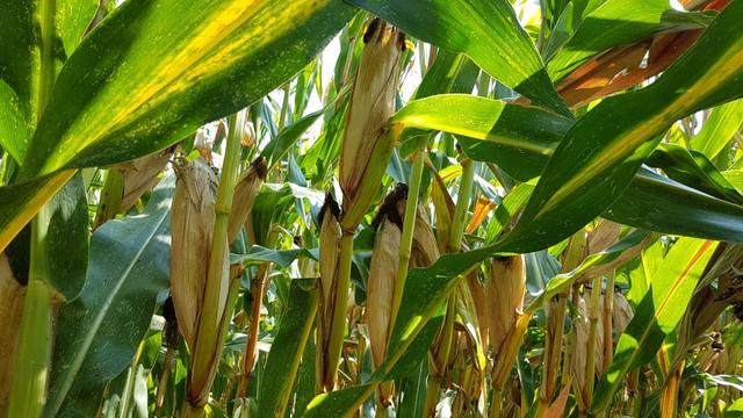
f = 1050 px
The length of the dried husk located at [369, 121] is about 0.25 m.
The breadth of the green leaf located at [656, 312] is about 0.07 m.
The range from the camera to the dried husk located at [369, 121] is 1.28 m.
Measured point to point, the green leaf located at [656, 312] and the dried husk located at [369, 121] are 0.70 m apart.
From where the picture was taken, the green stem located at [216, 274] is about 1.31 m away.
